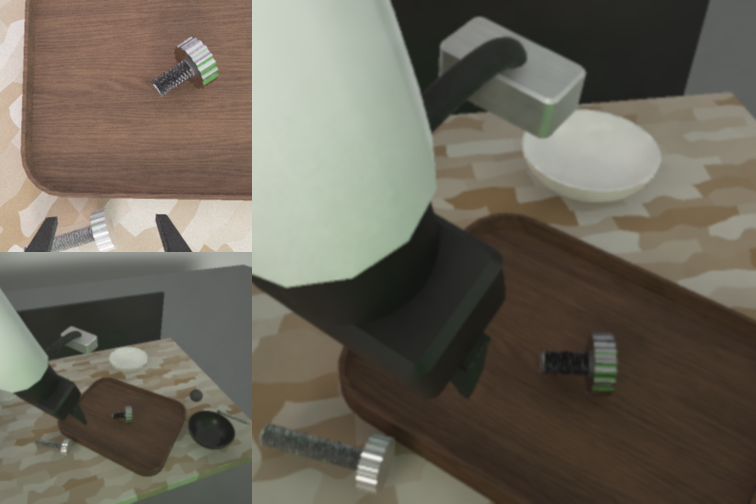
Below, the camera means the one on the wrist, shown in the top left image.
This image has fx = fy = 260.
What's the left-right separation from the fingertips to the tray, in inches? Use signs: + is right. +3.4
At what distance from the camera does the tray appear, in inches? 10.7
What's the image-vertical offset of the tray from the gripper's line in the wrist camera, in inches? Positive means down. -0.8
